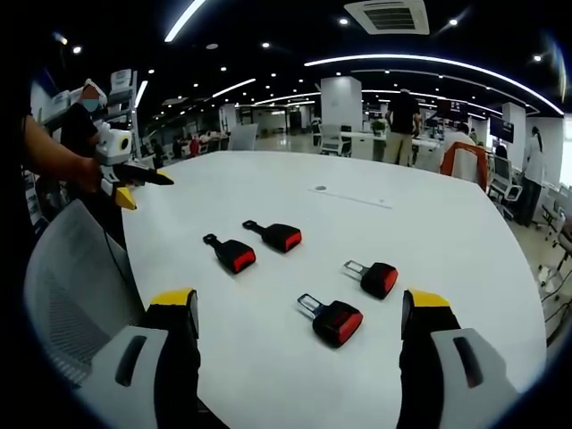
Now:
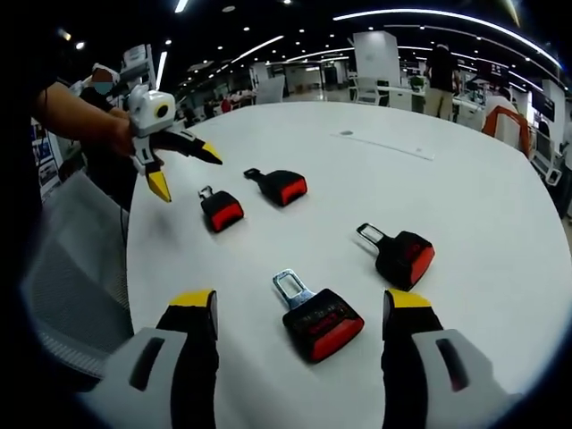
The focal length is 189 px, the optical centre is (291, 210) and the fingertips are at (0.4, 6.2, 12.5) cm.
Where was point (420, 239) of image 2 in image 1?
[387, 266]
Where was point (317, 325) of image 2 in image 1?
[337, 319]
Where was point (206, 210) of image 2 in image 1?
[222, 255]
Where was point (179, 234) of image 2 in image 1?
[197, 274]
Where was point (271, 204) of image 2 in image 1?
[274, 250]
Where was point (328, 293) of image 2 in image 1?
[337, 303]
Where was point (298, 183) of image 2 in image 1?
[296, 235]
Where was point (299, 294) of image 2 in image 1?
[317, 307]
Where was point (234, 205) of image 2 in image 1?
[249, 251]
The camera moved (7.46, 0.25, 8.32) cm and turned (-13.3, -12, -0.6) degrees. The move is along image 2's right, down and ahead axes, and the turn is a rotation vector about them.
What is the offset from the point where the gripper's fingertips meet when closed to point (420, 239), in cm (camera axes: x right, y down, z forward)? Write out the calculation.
Match in image 1: (387, 266)
Lens distortion: too large to triangulate
Depth ≈ 15.3 cm
Right of the camera ≈ 12.7 cm
Down from the camera ≈ 2.8 cm
From the fingertips = (right, down, depth) - fingertips = (12.7, 2.8, 15.3) - (0.4, 6.2, 12.5) = (12.3, -3.4, 2.8) cm
If I closed now, would that point be between the fingertips? no
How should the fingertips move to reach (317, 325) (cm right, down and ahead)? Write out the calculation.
Match in image 1: (337, 319)
Lens distortion: too large to triangulate
Depth ≈ 11.3 cm
Right of the camera ≈ 1.8 cm
Down from the camera ≈ 8.0 cm
From the fingertips = (right, down, depth) - fingertips = (1.8, 8.0, 11.3) - (0.4, 6.2, 12.5) = (1.4, 1.8, -1.2) cm
If I closed now, would that point be between the fingertips? maybe
